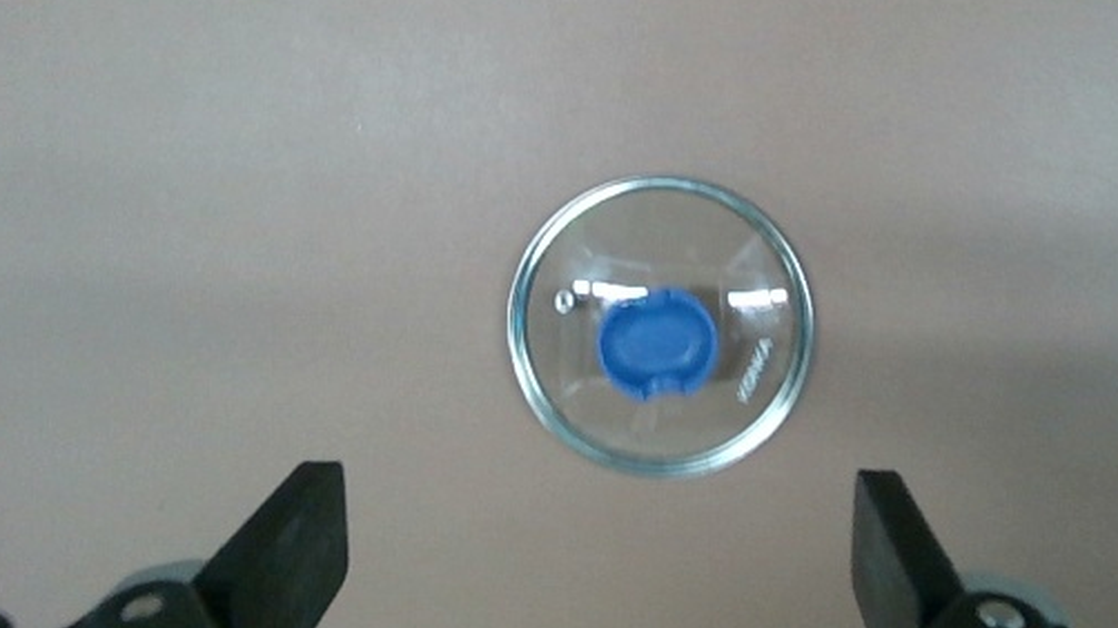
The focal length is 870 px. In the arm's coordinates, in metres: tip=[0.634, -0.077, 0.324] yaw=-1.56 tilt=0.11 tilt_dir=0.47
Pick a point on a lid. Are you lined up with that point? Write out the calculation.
Lid: pixel (662, 355)
Where the gripper would land: (662, 317)
Error right in the image ≈ 0.000 m
Error up in the image ≈ -0.020 m
Image right, in the arm's axes = (cos(yaw), sin(yaw)) = (cos(-1.56), sin(-1.56)) = (0.011, -1.000)
Image up, in the arm's axes = (-sin(yaw), cos(yaw)) = (1.000, 0.011)
Move = error right * image right + error up * image up = 0.000 * (0.011, -1.000) + (-0.020) * (1.000, 0.011) = (-0.020, 0.000) m
Goal = tip + move = (0.634, -0.077) + (-0.020, 0.000) = (0.614, -0.077) m
Length of the move = sqrt((-0.020)^2 + 0.000^2) = 0.02000 m
Lined up (within 0.02 m)? 0.02000 >= 0.02, so no
